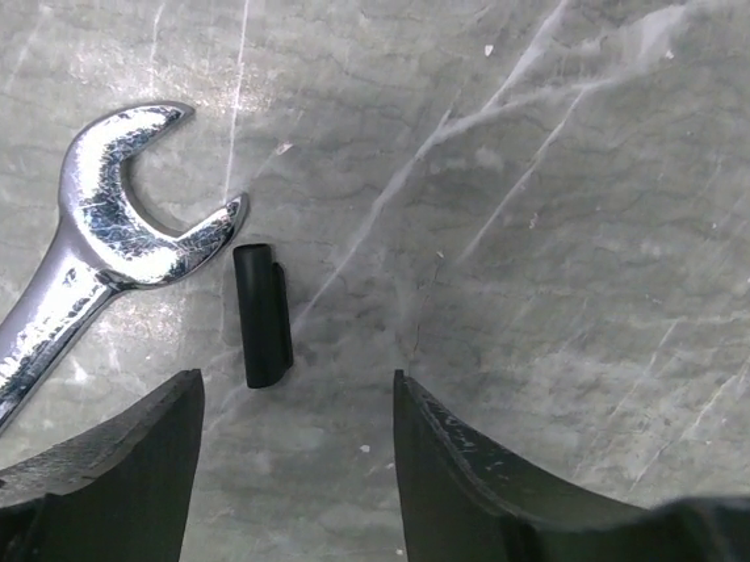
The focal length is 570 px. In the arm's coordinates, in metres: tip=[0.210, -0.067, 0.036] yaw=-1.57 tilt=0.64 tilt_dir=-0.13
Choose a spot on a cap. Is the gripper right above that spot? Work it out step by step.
Cap: pixel (262, 315)
Where the gripper would land: (293, 354)
Error right in the image ≈ -0.010 m
Error up in the image ≈ 0.013 m
Image right, in the arm's axes = (cos(yaw), sin(yaw)) = (cos(-1.57), sin(-1.57)) = (0.001, -1.000)
Image up, in the arm's axes = (-sin(yaw), cos(yaw)) = (1.000, 0.001)
Move = error right × image right + error up × image up = -0.010 × (0.001, -1.000) + 0.013 × (1.000, 0.001) = (0.013, 0.010) m
Target = tip + move = (0.210, -0.067) + (0.013, 0.010) = (0.223, -0.057) m
Distance to move = √(0.013² + 0.010²) = 0.016 m
Lined up (within 0.02 m)? 0.016 < 0.02, so yes
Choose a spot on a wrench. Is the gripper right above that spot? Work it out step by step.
Wrench: pixel (93, 250)
Where the gripper would land: (293, 354)
Error right in the image ≈ -0.056 m
Error up in the image ≈ 0.033 m
Image right, in the arm's axes = (cos(yaw), sin(yaw)) = (cos(-1.57), sin(-1.57)) = (0.001, -1.000)
Image up, in the arm's axes = (-sin(yaw), cos(yaw)) = (1.000, 0.001)
Move = error right × image right + error up × image up = -0.056 × (0.001, -1.000) + 0.033 × (1.000, 0.001) = (0.033, 0.056) m
Target = tip + move = (0.210, -0.067) + (0.033, 0.056) = (0.243, -0.011) m
Distance to move = √(0.033² + 0.056²) = 0.065 m
Lined up (within 0.02 m)? 0.065 ≥ 0.02, so no
